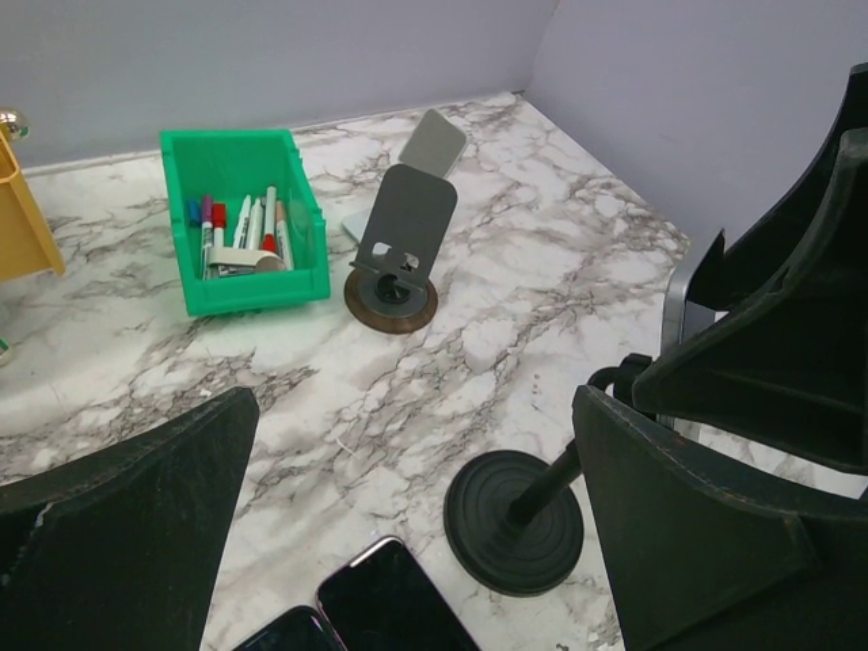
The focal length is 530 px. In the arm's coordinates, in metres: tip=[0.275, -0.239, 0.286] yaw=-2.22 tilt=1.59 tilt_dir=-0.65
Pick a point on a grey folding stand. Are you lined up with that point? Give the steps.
Grey folding stand: at (403, 231)
Going straight down, the gripper lands at: (333, 619)
Offset right in the image: about 0.017 m
Offset up in the image: about 0.288 m
Image right, in the arm's axes = (cos(yaw), sin(yaw)) = (cos(-2.22), sin(-2.22)) = (-0.605, -0.797)
Image up, in the arm's axes = (-sin(yaw), cos(yaw)) = (0.797, -0.605)
Move = offset right * image right + offset up * image up = 0.017 * (-0.605, -0.797) + 0.288 * (0.797, -0.605) = (0.219, -0.188) m
Target = tip + move = (0.275, -0.239) + (0.219, -0.188) = (0.494, -0.427) m
Length of the move = sqrt(0.219^2 + (-0.188)^2) = 0.289 m
Lined up (within 0.02 m)? 0.289 >= 0.02, so no
